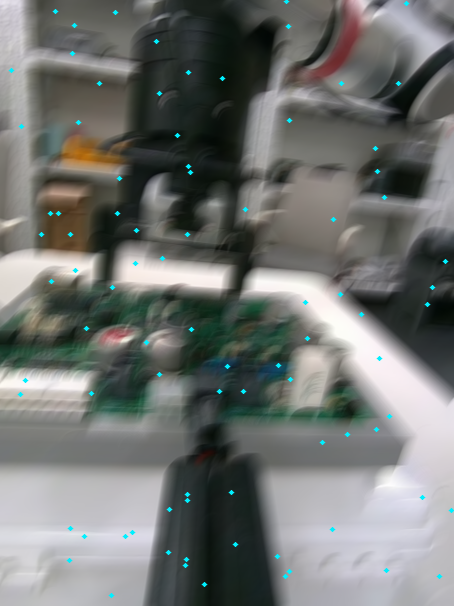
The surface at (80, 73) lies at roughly 213.9 cm from the camera.
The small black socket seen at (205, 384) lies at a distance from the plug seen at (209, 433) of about 2.9 cm.
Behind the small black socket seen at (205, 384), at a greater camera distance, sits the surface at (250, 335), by 7.4 cm.
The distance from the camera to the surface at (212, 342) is 20.6 cm.
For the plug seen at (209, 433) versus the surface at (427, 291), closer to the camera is the plug seen at (209, 433).
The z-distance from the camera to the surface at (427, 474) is 33.4 cm.
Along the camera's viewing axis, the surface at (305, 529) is 15.2 cm out.
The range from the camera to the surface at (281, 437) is 13.7 cm.
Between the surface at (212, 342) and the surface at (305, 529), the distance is 9.8 cm.
